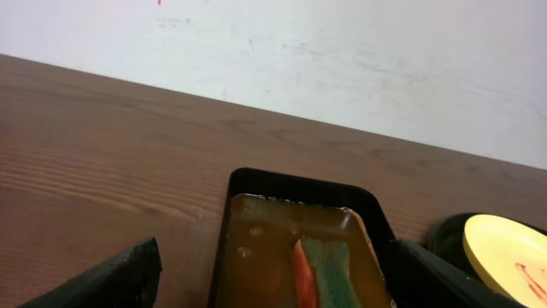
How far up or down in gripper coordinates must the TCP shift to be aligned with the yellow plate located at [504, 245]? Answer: Down: 20.7 centimeters
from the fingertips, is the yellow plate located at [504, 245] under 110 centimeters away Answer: Yes
